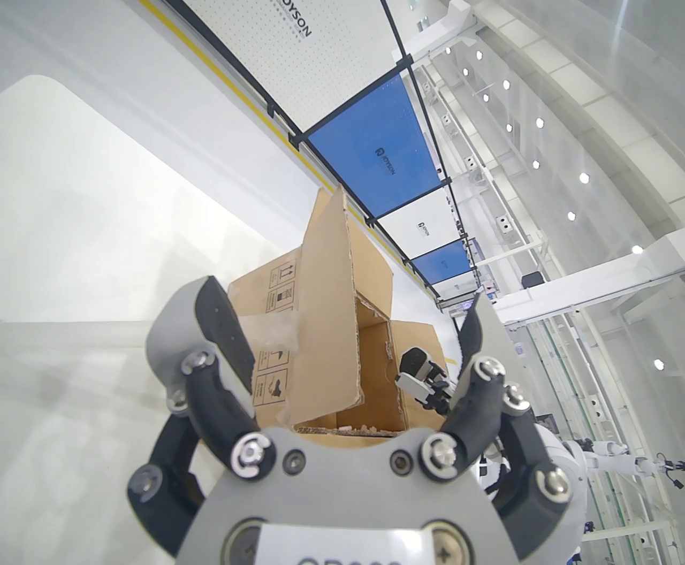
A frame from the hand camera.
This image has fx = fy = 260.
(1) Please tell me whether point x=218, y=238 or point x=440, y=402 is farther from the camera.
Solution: point x=218, y=238
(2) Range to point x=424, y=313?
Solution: approx. 4.79 metres
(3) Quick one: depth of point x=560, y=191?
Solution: approx. 7.37 metres
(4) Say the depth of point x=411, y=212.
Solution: approx. 3.42 metres
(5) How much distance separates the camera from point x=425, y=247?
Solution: approx. 4.28 metres
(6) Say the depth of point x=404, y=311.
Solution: approx. 3.73 metres
